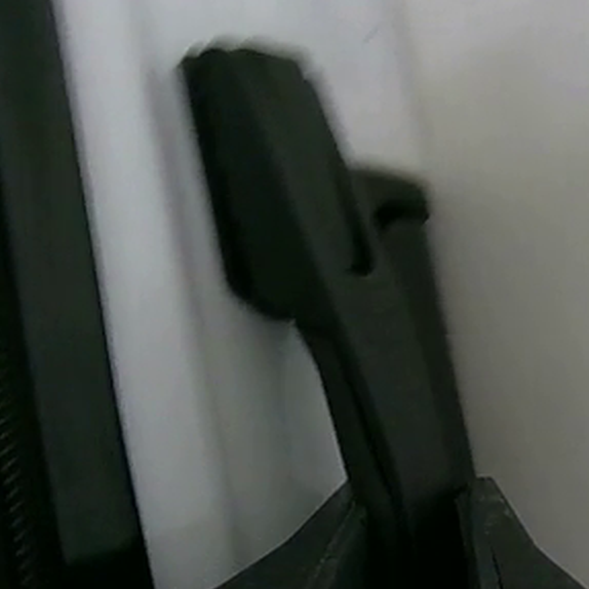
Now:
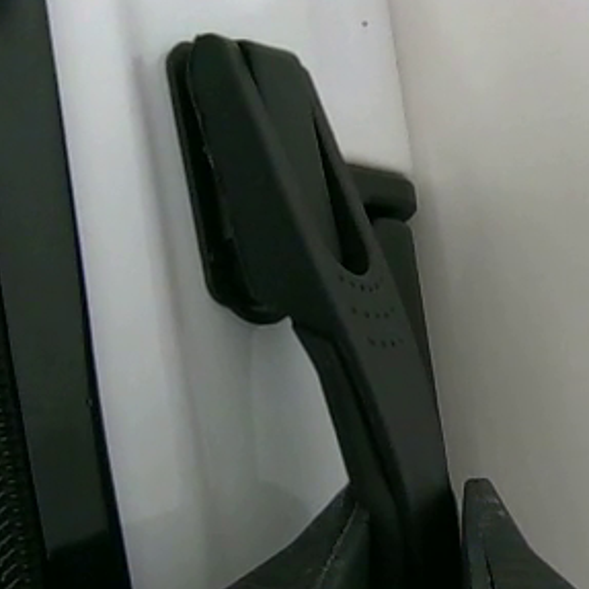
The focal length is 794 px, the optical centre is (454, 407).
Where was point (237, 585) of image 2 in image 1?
on the gripper
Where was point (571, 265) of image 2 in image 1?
[474, 130]
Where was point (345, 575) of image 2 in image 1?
on the gripper
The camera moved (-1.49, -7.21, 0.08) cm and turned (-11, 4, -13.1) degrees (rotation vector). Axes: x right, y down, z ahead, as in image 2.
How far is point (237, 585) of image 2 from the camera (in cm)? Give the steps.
In image 1: it moves with the camera, so can't triangulate
Depth ≈ 9.1 cm
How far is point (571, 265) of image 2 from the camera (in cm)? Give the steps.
In image 1: (474, 130)
Lens distortion: small
With the camera's turn undone = (474, 130) rotated by (11, -4, 13.1) degrees = (504, -47)
Disparity in y = -47 - 265 = -312 px
Pixels from centre = -47 - 407 = -454 px
Depth = (focal length × move down - pixels from centre × move ahead) / disparity = (794 × (-7.21) - (-454) × 0.08) / (-312) = (-5724.74 - (-36.32)) / (-312) = -5688.42 / (-312) = 18.2 cm
